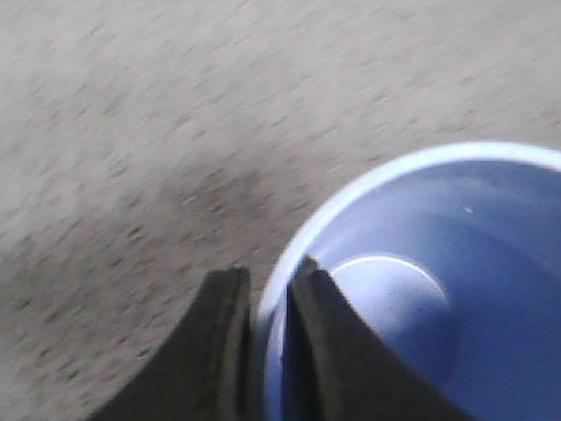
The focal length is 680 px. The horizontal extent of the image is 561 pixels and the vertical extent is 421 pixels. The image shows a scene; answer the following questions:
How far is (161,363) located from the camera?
0.287 feet

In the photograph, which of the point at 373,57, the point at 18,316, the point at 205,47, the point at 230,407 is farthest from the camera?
the point at 373,57

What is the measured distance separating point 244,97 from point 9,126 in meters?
0.092

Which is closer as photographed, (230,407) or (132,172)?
(230,407)

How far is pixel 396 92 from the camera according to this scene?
30.3 cm

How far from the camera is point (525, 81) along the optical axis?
0.324 metres

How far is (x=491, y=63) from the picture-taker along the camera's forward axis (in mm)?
321

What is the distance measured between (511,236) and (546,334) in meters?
0.024

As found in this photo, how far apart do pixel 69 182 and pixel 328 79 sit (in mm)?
118

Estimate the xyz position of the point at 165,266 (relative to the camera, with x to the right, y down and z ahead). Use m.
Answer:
(-0.043, 0.021, 0.255)

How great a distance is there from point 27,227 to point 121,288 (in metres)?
0.040

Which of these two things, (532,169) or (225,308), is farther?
(532,169)

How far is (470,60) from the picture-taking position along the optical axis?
318mm

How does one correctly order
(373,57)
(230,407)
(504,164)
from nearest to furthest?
1. (230,407)
2. (504,164)
3. (373,57)

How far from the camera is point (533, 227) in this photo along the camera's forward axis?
0.150 meters

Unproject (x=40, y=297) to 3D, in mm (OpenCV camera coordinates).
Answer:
(-84, 30, 240)

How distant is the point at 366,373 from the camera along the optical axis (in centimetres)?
8.5

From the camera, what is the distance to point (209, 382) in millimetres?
82

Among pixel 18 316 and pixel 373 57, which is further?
pixel 373 57

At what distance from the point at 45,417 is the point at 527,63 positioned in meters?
0.260

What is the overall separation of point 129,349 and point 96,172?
0.066 metres

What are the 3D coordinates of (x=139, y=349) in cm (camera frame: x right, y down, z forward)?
(-5.0, 4.9, 24.6)

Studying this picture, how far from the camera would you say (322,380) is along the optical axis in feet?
0.277
